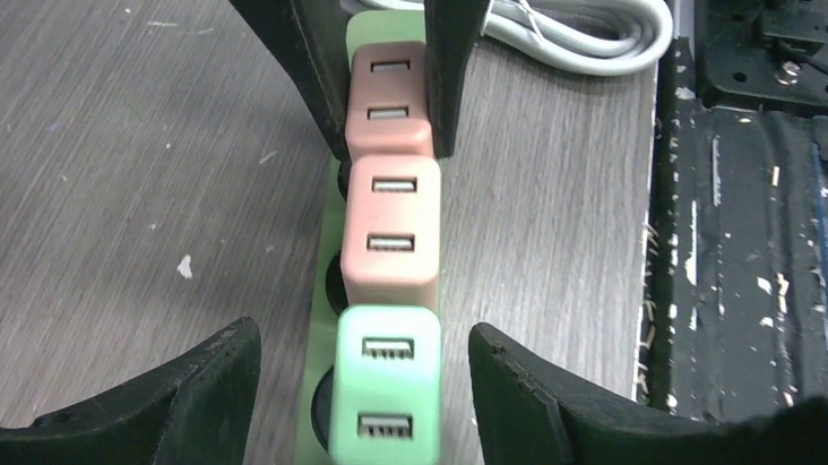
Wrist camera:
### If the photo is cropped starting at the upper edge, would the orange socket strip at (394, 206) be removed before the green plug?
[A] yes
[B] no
[A] yes

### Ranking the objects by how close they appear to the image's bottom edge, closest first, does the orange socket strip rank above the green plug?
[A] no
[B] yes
[A] no

